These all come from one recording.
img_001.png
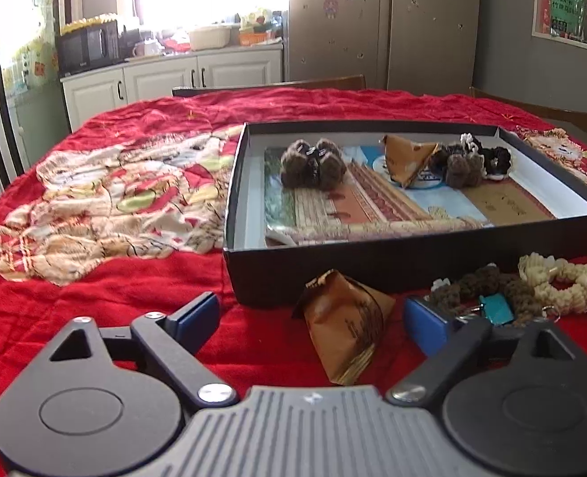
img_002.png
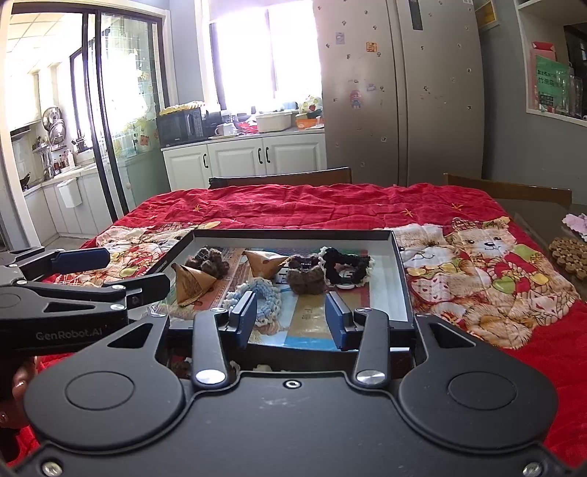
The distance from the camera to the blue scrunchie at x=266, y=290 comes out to 0.31 m.
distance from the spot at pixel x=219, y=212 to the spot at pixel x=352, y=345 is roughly 0.54 m
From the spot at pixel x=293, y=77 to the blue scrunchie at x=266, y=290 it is 2.16 m.
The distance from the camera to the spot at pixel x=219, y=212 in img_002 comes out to 0.60 m.
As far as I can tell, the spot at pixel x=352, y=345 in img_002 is 0.09 m from the camera.
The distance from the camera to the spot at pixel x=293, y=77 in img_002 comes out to 2.00 m.
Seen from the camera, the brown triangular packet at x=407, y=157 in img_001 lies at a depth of 0.28 m.
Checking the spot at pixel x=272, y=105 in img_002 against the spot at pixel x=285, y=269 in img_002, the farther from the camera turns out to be the spot at pixel x=272, y=105 in img_002.
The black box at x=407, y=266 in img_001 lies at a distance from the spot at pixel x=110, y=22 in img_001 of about 2.01 m.
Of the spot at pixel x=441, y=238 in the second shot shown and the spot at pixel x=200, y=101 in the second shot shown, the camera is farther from the spot at pixel x=200, y=101 in the second shot shown.
